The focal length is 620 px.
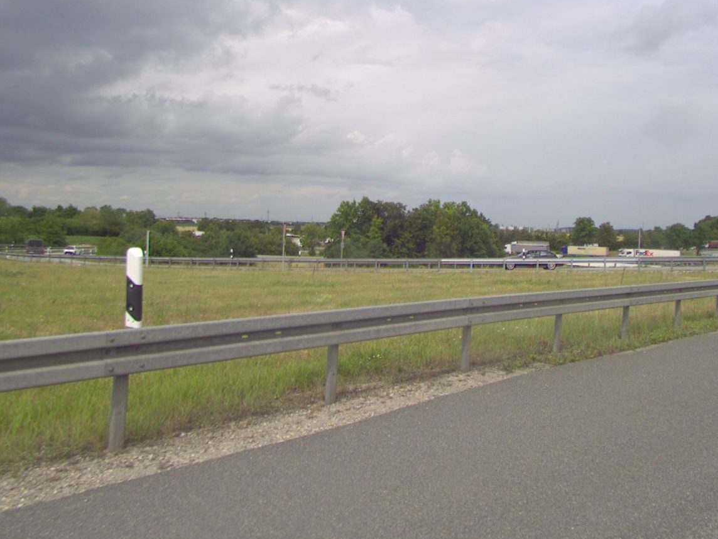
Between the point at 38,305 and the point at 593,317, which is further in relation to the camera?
the point at 38,305

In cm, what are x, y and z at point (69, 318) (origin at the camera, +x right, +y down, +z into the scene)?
(-528, 85, 1139)

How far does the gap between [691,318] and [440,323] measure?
7110 mm

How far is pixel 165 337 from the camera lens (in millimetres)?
9284

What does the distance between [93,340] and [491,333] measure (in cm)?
599

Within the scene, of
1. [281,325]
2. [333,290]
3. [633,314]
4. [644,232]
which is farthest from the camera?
[644,232]

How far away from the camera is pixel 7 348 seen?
8496mm

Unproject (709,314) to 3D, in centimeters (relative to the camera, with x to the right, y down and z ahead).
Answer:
(685, 83, 1234)

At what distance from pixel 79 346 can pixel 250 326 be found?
3006 mm

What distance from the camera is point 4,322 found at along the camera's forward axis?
35.4ft

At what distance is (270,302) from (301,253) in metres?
37.1

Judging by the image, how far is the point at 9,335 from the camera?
31.5 feet

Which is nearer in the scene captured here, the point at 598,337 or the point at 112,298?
the point at 598,337

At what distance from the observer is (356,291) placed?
18.3 meters

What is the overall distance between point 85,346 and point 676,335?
8.72 meters

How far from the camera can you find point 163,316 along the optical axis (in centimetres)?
1176

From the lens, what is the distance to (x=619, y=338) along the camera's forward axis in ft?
28.2

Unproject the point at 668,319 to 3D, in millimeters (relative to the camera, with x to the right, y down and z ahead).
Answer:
(5710, 878, 11620)

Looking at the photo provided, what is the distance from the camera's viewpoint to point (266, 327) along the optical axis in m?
10.4

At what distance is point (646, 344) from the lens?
890 centimetres

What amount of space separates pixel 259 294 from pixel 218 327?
19.8 feet

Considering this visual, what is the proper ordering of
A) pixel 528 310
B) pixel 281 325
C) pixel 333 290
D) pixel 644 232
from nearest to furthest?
pixel 528 310 < pixel 281 325 < pixel 333 290 < pixel 644 232
